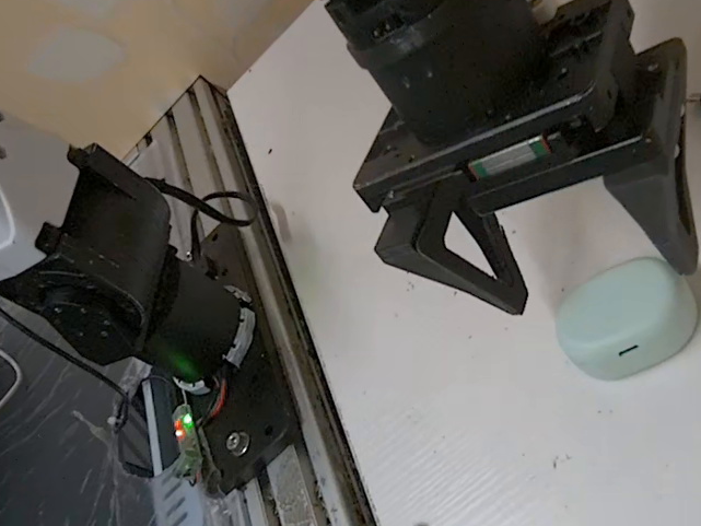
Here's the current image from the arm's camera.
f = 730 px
The photo places the case located at <623, 322> at a depth of 31.0 cm.
To fit around the case located at <623, 322>, the fingers should spread 5.8 cm.
